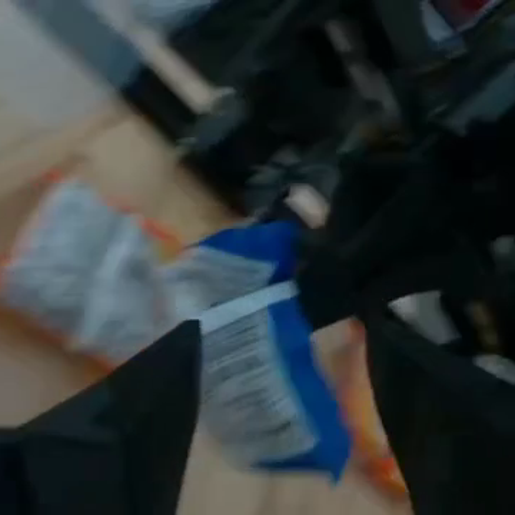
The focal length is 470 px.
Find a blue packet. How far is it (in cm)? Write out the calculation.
Pixel: (268, 405)
Endpoints: (227, 231), (285, 470)
Size in the image = √((285 - 227)² + (470 - 231)²) = 246 px
Real size ≈ 9.2 cm
Distance = focal length × real size / size in the image = 470 × 9.2 / 246 = 17.6 cm
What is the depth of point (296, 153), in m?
0.499
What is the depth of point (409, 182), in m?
0.166
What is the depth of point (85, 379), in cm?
28.6
